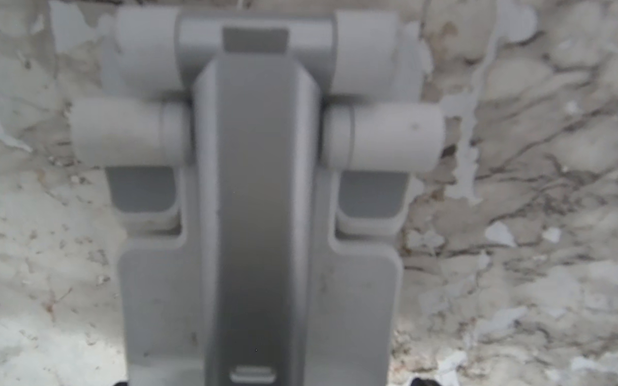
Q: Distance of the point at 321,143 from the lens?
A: approximately 6.2 centimetres
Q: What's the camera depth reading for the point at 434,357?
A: approximately 11.2 centimetres
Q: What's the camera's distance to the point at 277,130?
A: approximately 5.6 centimetres
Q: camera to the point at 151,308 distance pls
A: approximately 6.9 centimetres
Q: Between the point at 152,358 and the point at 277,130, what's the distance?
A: approximately 5.6 centimetres
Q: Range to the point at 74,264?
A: approximately 8.9 centimetres
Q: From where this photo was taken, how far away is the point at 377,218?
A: approximately 7.5 centimetres
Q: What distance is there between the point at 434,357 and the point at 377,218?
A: approximately 6.2 centimetres
